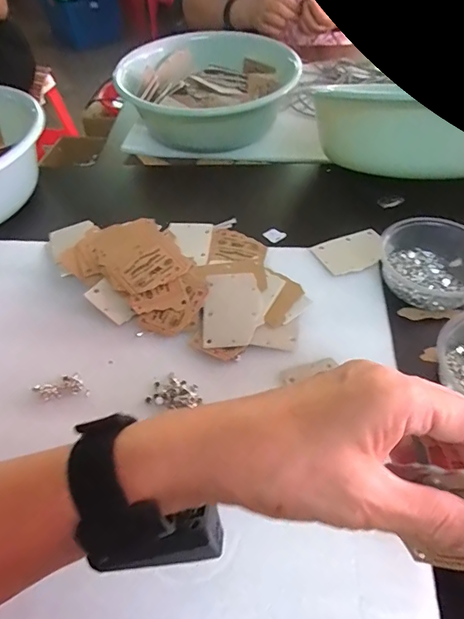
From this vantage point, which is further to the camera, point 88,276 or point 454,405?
point 88,276

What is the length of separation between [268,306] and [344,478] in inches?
10.40

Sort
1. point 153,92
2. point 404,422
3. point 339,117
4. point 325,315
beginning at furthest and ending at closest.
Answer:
point 153,92 → point 339,117 → point 325,315 → point 404,422

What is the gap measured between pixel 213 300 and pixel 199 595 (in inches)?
9.66

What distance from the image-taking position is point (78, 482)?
7.24 inches

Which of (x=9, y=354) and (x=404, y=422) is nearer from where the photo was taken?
(x=404, y=422)

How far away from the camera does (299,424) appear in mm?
171

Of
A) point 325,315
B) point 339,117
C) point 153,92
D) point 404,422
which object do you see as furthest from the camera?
point 153,92

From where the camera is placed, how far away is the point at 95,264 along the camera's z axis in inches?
17.82

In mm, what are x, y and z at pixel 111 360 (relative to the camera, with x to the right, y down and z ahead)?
(-114, 48, 403)

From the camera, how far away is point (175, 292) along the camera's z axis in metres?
0.432

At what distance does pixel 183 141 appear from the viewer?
0.721 meters

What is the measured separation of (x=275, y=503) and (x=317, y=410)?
3.9cm

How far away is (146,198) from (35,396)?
35.7 centimetres

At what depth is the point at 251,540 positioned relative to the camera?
29.7 centimetres

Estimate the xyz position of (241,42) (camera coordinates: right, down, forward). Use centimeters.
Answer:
(1.7, -49.8, 79.2)

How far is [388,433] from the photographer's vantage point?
0.167m

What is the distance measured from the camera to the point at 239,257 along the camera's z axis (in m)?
0.468

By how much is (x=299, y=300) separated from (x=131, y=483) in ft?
0.943

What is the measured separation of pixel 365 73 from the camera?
2.701ft

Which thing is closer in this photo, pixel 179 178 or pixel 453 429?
pixel 453 429

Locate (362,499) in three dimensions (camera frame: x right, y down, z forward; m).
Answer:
(0.050, 0.073, 0.162)

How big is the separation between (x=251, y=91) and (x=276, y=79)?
0.052 metres
